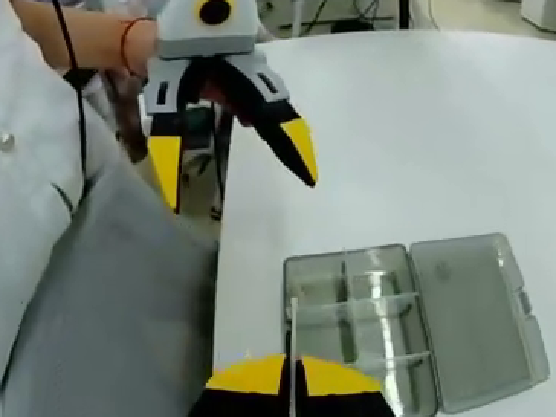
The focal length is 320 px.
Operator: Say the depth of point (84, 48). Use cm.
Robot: 26.5
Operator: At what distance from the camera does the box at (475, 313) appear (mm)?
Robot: 244
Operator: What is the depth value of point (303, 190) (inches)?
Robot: 15.9
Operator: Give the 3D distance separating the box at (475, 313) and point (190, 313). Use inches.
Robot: 11.3
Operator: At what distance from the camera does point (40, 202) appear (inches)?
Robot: 7.4
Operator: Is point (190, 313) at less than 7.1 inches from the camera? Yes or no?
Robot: No.
